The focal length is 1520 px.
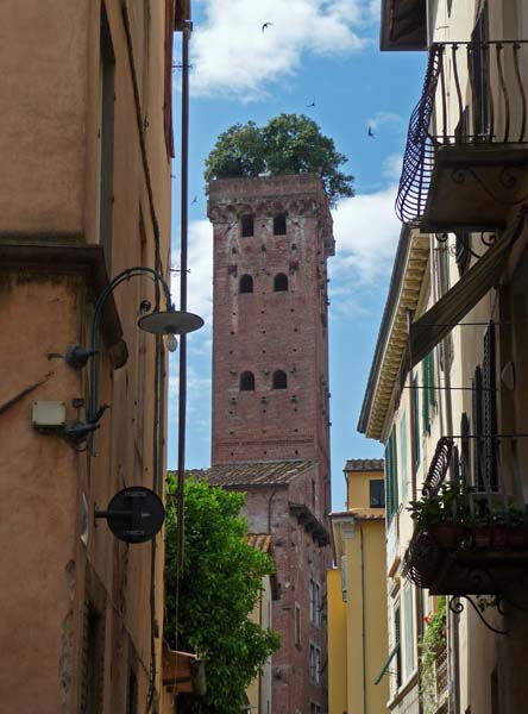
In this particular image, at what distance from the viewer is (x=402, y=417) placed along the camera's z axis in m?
28.5

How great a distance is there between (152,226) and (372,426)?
54.6ft

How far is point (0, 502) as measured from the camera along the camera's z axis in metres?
8.40

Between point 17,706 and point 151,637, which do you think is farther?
point 151,637

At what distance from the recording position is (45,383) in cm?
862

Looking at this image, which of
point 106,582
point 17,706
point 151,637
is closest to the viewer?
point 17,706

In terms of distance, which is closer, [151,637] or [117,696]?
[117,696]

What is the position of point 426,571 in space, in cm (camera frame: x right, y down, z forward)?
(131, 173, 1223)

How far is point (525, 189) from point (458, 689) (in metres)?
8.46

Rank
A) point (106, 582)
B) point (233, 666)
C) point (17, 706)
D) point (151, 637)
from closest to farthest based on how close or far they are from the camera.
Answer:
1. point (17, 706)
2. point (106, 582)
3. point (151, 637)
4. point (233, 666)

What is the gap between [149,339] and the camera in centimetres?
1716

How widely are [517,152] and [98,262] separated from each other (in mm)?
3901

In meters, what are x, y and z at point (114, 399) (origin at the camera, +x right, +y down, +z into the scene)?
(-1.15, 0.32, 11.67)

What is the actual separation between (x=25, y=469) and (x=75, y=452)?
0.29 meters

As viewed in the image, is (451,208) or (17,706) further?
(451,208)

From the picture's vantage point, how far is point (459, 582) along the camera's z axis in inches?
488

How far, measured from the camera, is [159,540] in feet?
66.8

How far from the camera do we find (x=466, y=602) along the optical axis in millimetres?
16922

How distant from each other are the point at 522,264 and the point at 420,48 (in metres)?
11.3

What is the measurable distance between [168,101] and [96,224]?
10801 millimetres

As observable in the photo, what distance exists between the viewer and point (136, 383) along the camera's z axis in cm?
1468

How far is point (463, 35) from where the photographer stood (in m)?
16.4

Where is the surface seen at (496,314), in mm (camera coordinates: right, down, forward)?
(2045, -371, 13367)
